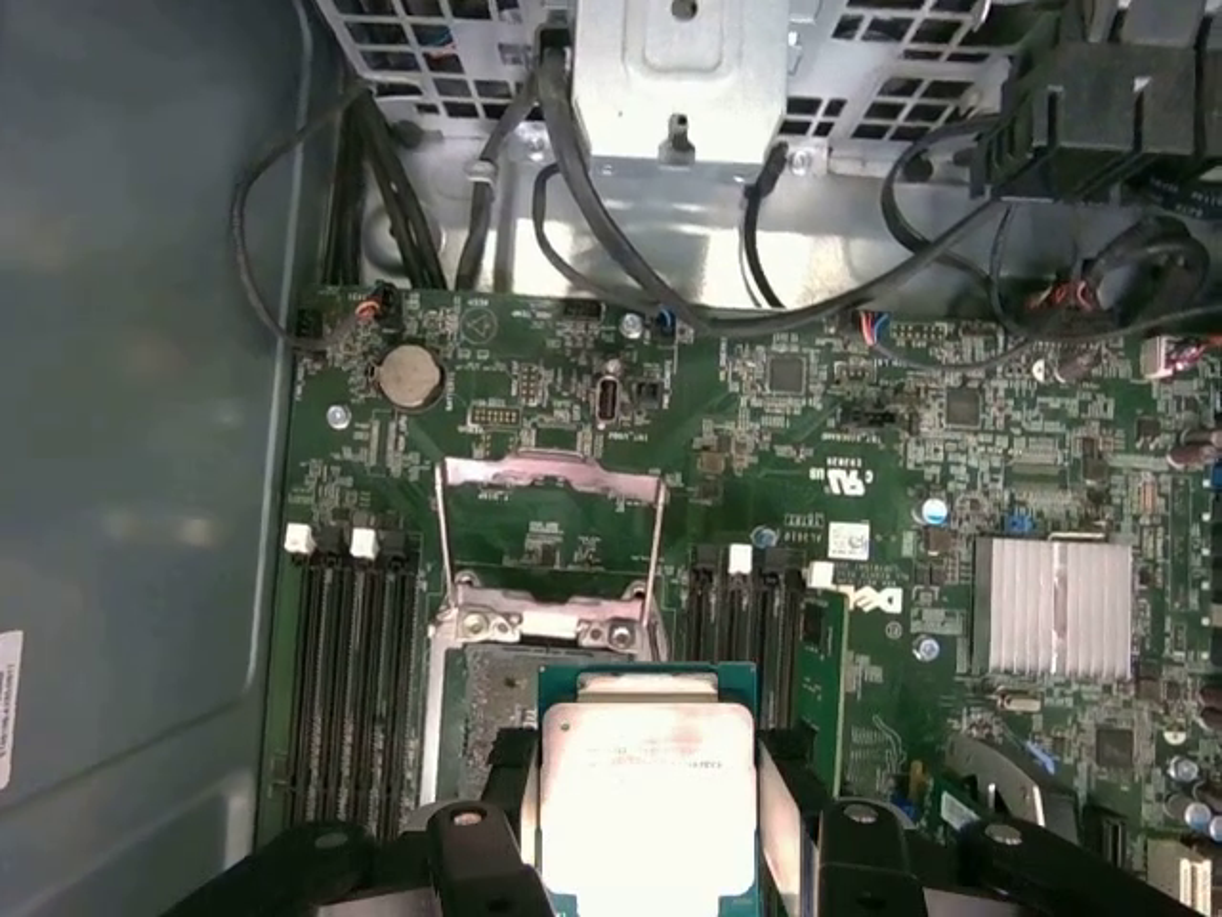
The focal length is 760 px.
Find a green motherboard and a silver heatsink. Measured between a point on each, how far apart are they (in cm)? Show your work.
Green motherboard: at (846, 476), depth ≈ 24.5 cm
Silver heatsink: at (1054, 600), depth ≈ 23.0 cm
Difference across the image ≈ 7.1 cm
Depth difference = 24.5 − 23.0 = 1.5 cm
Straight-line distance = √(difference across the image² + depth difference²) = √(7.1² + 1.5²) = 7.3 cm
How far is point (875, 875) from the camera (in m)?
0.093
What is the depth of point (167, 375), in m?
0.184
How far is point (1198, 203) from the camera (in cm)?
17.8
